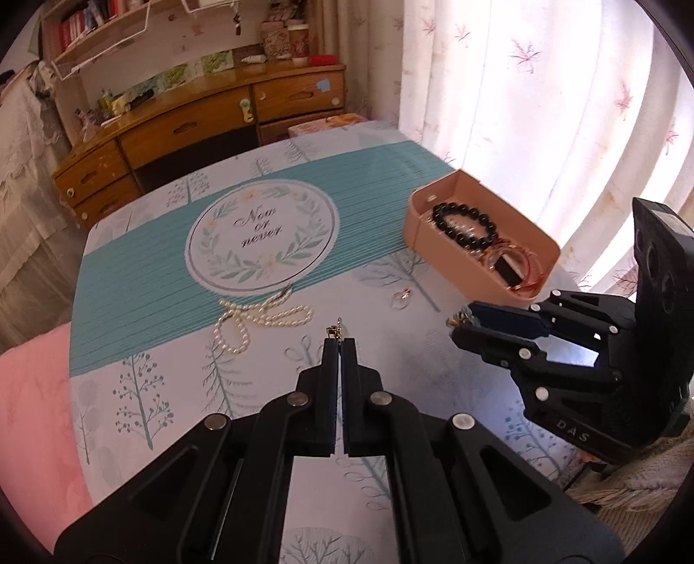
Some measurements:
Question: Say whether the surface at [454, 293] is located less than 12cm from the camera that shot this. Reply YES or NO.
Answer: NO

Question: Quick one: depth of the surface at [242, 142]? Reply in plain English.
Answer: The range from the camera to the surface at [242, 142] is 84.1cm.

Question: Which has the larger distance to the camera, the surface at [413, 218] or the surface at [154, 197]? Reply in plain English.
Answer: Of the surface at [413, 218] and the surface at [154, 197], the one with the larger depth is the surface at [154, 197].

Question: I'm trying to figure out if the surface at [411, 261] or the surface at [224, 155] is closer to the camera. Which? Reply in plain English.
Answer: Weighing the surface at [411, 261] against the surface at [224, 155] for camera distance, the nearer is the surface at [411, 261].

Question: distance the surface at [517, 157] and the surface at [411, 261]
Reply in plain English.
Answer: Measured point to point, the surface at [517, 157] and the surface at [411, 261] are 35.7cm apart.

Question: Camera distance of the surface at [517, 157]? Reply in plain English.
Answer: The distance from the camera to the surface at [517, 157] is 40.0cm.

